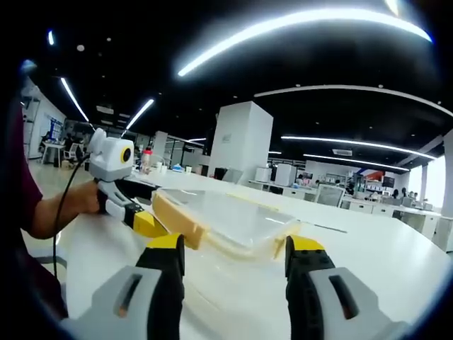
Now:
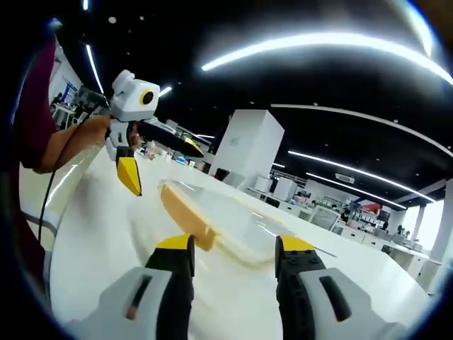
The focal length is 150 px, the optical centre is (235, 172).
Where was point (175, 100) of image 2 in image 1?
[159, 112]
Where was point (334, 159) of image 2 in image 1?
[328, 135]
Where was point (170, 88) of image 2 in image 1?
[152, 100]
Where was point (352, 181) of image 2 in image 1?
[350, 154]
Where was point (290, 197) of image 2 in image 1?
[292, 181]
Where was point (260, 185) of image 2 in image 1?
[261, 176]
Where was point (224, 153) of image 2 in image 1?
[218, 152]
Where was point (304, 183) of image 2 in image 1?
[304, 165]
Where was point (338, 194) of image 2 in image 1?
[340, 169]
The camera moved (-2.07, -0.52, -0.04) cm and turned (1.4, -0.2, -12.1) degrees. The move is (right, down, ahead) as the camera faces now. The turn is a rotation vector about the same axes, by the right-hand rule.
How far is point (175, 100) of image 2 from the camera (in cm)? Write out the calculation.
In image 1: (159, 112)
Lens distortion: too large to triangulate
Depth ≈ 436.7 cm
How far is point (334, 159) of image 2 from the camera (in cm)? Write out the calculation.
In image 1: (328, 135)
Lens distortion: too large to triangulate
Depth ≈ 408.8 cm
